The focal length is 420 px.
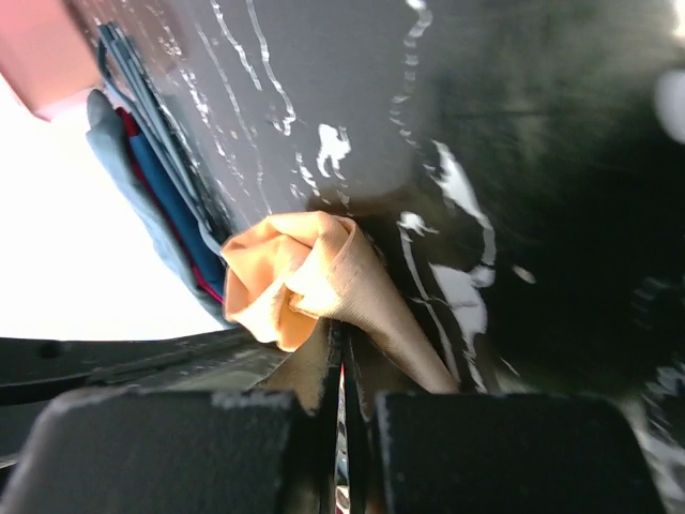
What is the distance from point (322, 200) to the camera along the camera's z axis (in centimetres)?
13.0

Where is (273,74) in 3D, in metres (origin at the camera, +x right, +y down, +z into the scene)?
(-0.019, -0.049, 0.110)

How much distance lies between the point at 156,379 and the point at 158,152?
24.6 cm

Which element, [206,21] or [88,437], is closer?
[88,437]

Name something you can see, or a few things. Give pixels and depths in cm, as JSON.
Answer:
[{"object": "napkin", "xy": [305, 278], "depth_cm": 11.3}]

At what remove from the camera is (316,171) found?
0.12 m

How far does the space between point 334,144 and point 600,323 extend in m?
0.07

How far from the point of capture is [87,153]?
0.65 m

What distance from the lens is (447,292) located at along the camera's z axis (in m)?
0.10

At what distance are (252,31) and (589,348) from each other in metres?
0.10

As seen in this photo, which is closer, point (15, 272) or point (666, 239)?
point (666, 239)

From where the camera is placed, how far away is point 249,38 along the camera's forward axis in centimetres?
11.0

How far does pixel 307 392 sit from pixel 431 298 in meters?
0.04

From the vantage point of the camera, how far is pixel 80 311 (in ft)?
2.35

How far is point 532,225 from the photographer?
2.51 inches

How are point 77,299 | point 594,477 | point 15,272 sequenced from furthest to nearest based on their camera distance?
point 77,299, point 15,272, point 594,477

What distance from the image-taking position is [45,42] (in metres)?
0.39

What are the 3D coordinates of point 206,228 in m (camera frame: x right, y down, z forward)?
(-0.115, -0.027, 0.343)
